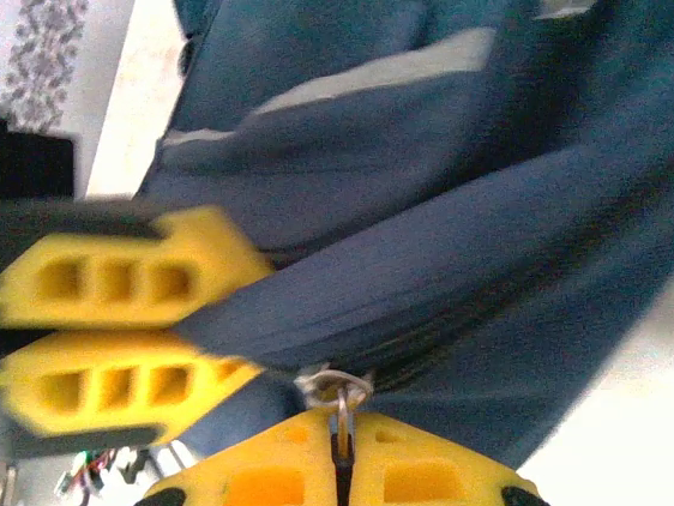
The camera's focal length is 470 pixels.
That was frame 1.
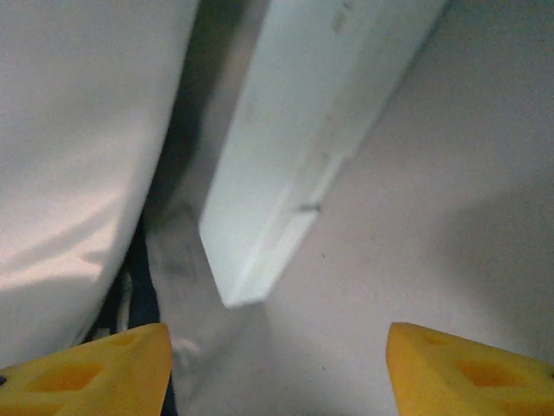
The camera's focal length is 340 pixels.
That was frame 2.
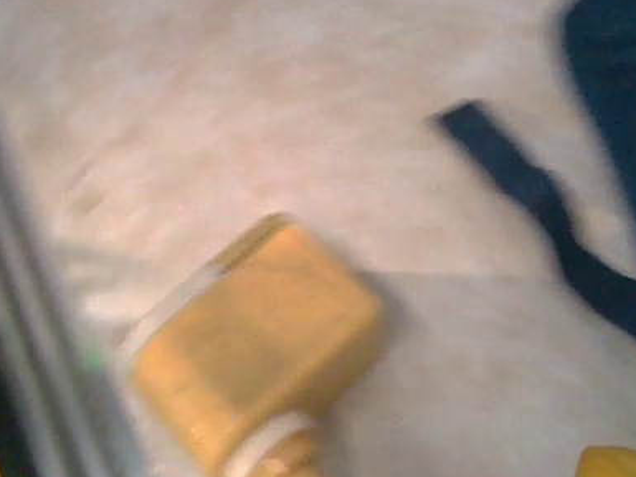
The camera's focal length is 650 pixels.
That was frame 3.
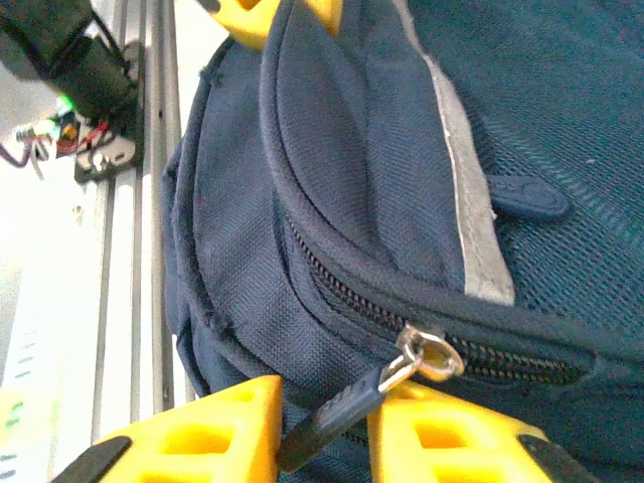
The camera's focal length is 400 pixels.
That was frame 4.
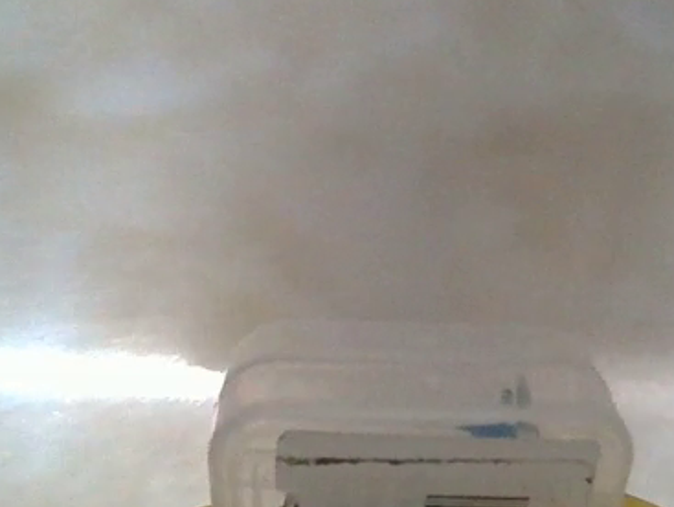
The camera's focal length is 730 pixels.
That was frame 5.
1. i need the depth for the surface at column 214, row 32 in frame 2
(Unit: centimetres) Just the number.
20.1
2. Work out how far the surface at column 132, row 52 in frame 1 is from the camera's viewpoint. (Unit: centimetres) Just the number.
57.1
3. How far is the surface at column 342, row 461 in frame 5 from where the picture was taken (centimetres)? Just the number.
7.2
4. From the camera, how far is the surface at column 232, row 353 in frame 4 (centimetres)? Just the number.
10.8
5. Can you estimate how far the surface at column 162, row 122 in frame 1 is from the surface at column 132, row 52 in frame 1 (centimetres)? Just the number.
16.4
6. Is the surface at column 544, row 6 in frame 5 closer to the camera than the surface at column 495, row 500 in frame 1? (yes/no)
no
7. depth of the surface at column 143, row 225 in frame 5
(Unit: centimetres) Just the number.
10.8
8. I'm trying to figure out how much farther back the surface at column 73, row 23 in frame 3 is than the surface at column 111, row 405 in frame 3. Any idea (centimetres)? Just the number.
13.3
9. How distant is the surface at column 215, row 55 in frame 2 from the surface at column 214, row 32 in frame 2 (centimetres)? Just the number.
1.3
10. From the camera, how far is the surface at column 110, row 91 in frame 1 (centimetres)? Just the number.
66.3
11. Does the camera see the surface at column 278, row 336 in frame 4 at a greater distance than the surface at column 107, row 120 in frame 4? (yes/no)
no
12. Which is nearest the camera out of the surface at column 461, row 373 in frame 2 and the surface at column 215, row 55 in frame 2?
surface at column 461, row 373 in frame 2
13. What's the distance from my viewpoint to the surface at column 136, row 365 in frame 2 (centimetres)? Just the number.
7.1
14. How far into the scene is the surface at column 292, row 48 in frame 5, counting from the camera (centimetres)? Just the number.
10.0
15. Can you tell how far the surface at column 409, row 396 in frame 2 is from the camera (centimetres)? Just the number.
8.0
